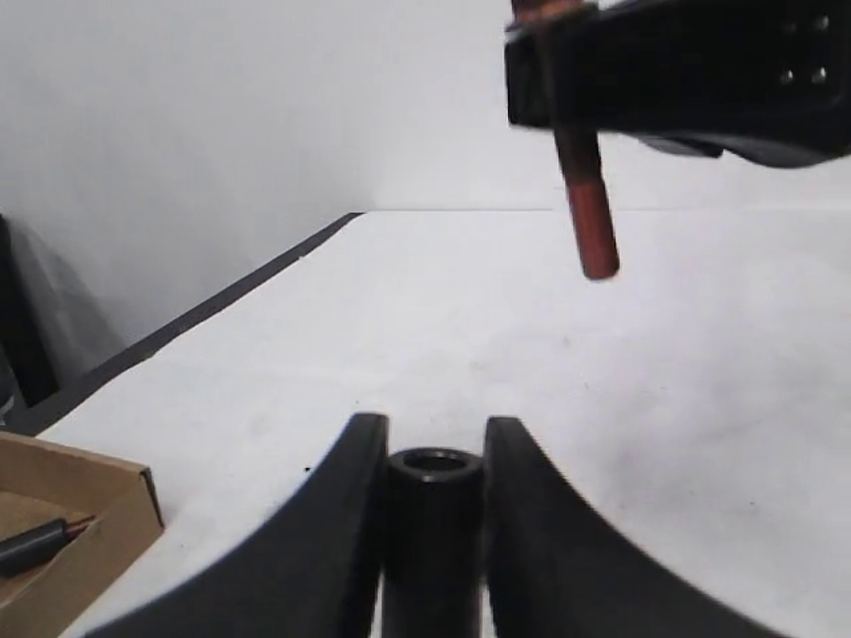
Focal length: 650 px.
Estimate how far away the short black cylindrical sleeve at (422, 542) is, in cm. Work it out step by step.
Actual size ~ 1.6 cm
Edges: (384, 541), (481, 544)
Size in pixels = sqrt((481 - 384)**2 + (544 - 541)**2) = 97 px
Distance = focal length * actual size / size in pixels = 650 * 1.6 / 97 = 10.7 cm
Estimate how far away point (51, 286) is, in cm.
124.2
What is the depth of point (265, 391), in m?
0.49
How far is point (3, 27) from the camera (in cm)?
96.2
